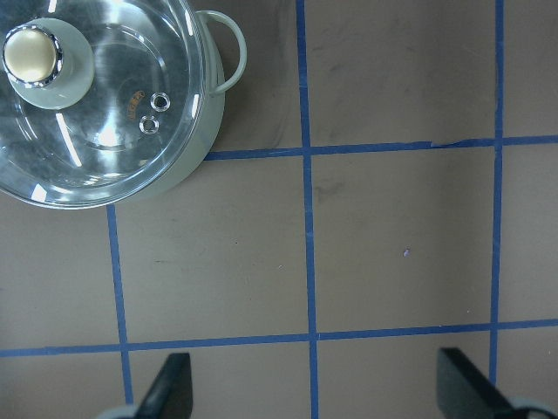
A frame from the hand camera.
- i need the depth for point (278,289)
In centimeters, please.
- 51.1 cm.
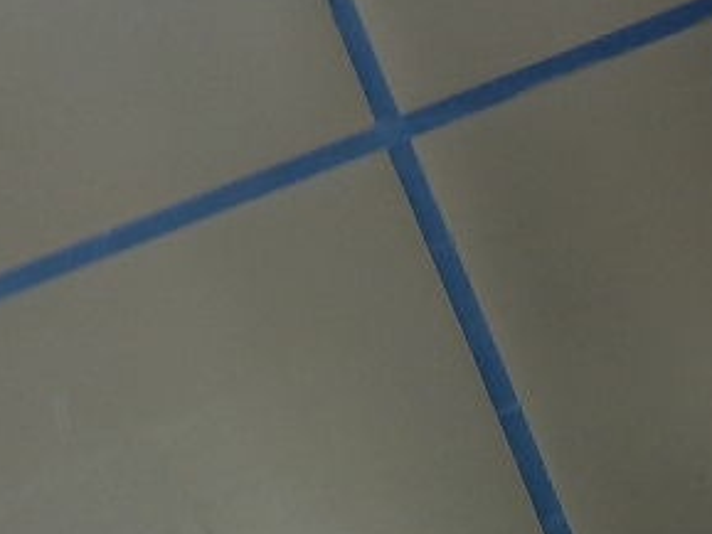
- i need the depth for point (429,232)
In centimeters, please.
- 43.6 cm.
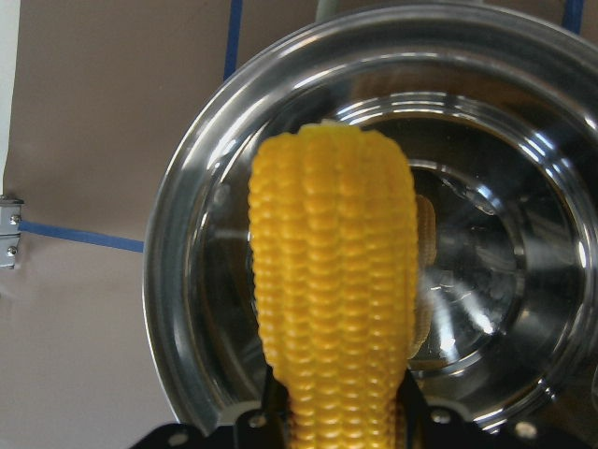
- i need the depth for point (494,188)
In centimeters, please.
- 24.9 cm.
